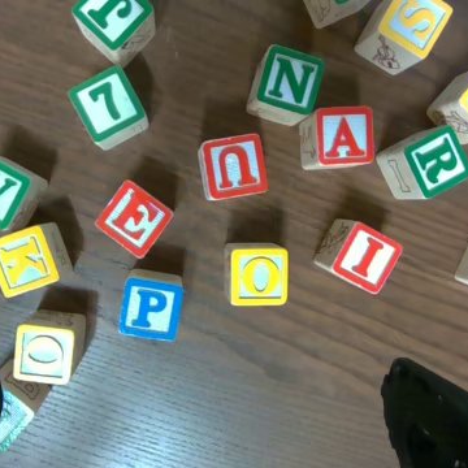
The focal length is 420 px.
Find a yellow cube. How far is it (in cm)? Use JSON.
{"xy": [27, 254], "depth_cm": 21.4}
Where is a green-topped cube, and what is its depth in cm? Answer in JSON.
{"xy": [103, 98], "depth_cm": 20.9}
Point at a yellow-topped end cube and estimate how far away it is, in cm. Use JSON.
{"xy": [256, 260], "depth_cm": 21.8}
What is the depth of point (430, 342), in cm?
25.7
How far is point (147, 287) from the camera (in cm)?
21.7
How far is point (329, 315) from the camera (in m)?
0.253
